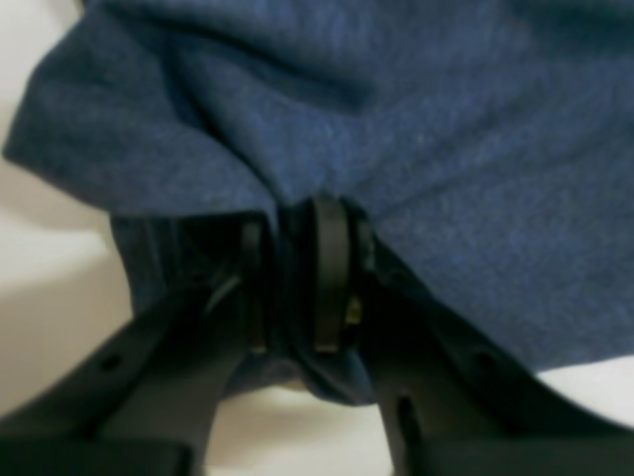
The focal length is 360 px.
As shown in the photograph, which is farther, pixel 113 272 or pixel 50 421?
pixel 113 272

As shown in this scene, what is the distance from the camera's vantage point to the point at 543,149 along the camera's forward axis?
12.8 centimetres

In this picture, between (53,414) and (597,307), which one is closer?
(53,414)

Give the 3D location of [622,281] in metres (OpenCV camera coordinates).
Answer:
(0.104, 0.015, 0.125)

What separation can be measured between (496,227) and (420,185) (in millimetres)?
30

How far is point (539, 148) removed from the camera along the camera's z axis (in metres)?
0.13

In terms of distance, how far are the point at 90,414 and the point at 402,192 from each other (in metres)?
0.10

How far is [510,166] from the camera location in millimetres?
127

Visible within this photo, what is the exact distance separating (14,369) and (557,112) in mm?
216

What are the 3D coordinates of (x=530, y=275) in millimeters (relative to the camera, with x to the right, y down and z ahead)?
(73, 13, 125)

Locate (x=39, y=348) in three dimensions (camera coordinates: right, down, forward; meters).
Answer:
(-0.101, 0.040, 0.125)

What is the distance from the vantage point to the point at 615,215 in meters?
0.13

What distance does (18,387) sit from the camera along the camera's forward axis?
12.6 centimetres

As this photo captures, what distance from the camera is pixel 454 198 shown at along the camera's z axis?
12.3 centimetres

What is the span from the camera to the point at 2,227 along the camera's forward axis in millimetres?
127

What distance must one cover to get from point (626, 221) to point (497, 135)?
0.05 metres

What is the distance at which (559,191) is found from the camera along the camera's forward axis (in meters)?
0.13

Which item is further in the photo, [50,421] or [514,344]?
[514,344]

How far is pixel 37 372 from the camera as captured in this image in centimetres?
12.5

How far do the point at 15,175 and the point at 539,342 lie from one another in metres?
0.20
